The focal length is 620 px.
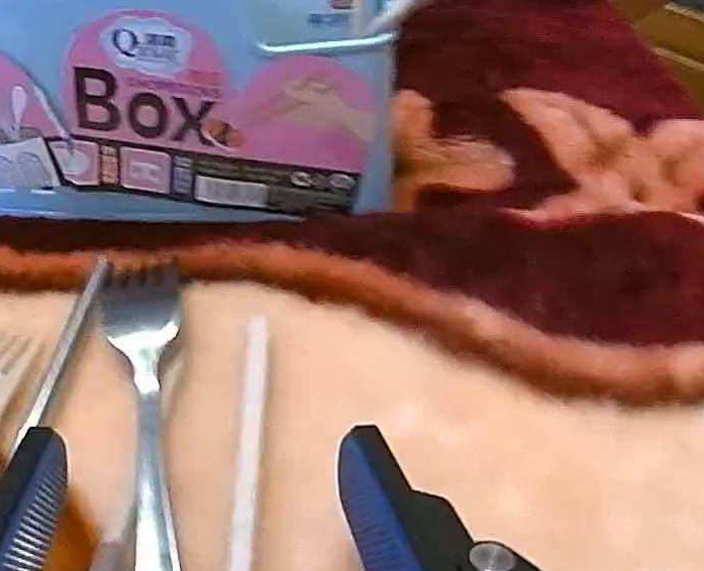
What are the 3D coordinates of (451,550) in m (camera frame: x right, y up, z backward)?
(0.016, -0.038, -0.085)

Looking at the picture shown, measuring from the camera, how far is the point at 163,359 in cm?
18.0

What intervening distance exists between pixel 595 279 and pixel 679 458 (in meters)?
0.072

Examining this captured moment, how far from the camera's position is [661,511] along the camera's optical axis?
153 mm

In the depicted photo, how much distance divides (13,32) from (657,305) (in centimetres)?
24.7

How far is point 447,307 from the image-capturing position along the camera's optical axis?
0.670 feet

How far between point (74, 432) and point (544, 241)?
17.6cm

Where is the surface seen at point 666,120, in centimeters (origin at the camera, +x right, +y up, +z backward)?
(16.9, 8.2, -28.7)

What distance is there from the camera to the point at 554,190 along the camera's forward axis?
0.274 m

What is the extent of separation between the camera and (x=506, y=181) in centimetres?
27.7

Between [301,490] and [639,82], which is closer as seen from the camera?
[301,490]

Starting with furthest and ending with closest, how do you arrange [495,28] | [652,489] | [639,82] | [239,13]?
[495,28] > [639,82] > [239,13] > [652,489]

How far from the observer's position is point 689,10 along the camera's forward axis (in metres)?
1.125

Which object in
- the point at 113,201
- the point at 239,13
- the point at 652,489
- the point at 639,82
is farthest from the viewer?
the point at 639,82

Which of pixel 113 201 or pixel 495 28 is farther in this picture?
pixel 495 28

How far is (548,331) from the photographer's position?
0.197m

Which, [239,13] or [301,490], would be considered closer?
[301,490]

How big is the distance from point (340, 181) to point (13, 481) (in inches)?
6.66

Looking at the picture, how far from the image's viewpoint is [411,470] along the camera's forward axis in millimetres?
164

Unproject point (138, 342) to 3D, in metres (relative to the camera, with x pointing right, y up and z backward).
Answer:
(-0.063, -0.017, -0.176)

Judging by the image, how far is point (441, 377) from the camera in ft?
0.608

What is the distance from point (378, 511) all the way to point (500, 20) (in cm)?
35.8

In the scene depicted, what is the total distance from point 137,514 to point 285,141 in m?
0.135
